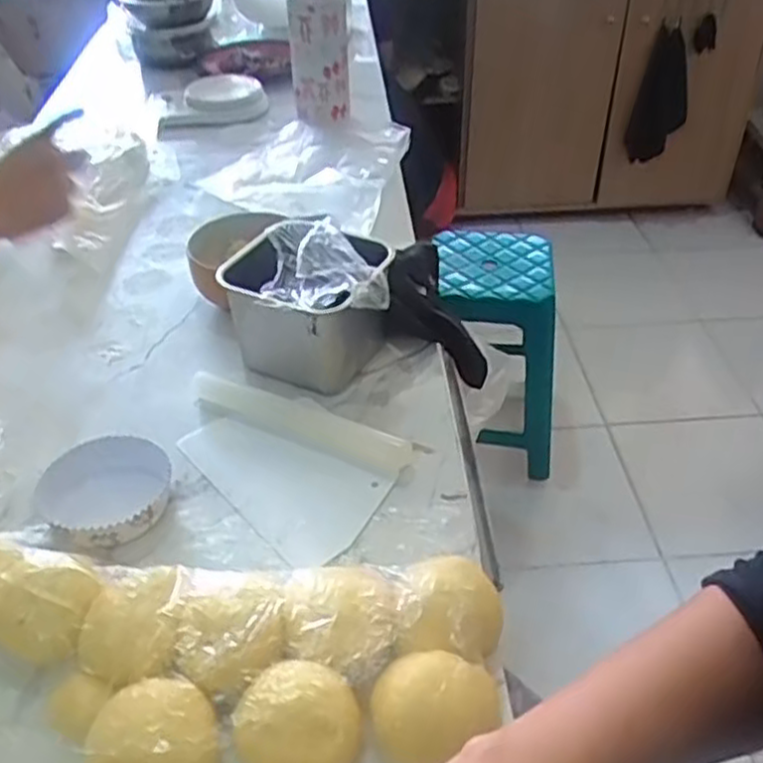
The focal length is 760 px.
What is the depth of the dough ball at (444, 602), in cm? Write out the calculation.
Endpoints: (463, 556), (463, 657)
Physical span ≈ 6.9 cm
Apparent span = 657 − 556 = 101 px
Depth = focal length × physical span ÷ apparent span = 760 × 6.9 ÷ 101 = 51.9 cm
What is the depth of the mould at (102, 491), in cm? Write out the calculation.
Endpoints: (34, 492), (170, 492)
Physical span ≈ 11.0 cm
Apparent span = 170 − 34 = 136 px
Depth = focal length × physical span ÷ apparent span = 760 × 11.0 ÷ 136 = 61.5 cm
